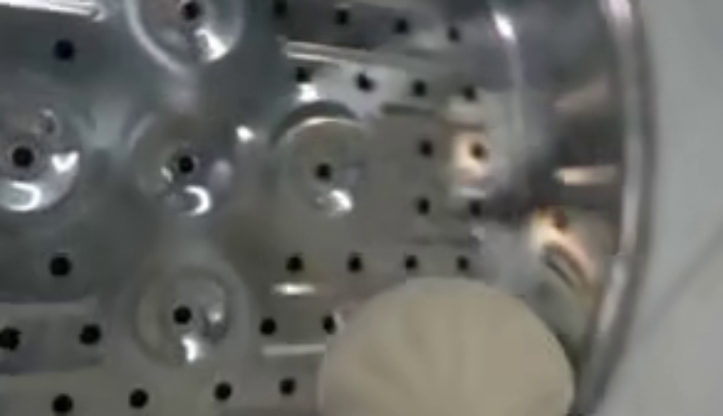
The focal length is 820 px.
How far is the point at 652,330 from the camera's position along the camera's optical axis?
1.884ft

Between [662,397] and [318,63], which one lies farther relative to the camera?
[662,397]

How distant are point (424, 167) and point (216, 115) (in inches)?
3.42

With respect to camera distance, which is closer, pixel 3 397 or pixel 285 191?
pixel 3 397

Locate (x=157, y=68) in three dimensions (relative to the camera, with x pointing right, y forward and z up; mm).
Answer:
(-68, 283, 47)

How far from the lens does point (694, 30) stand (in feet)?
1.925

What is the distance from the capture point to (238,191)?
0.961 feet

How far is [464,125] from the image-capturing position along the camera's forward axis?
1.088 ft

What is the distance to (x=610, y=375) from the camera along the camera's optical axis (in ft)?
0.961

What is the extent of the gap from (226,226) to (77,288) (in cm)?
5.3

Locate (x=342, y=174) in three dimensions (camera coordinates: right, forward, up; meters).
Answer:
(-0.007, 0.311, 0.012)

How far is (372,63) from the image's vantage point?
1.042ft

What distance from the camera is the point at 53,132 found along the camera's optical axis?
0.269 m

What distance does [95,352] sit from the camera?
0.279m

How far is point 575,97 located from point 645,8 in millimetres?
42

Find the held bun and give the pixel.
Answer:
(444, 394)

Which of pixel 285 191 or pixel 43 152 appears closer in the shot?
pixel 43 152

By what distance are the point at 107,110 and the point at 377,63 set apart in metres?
0.102
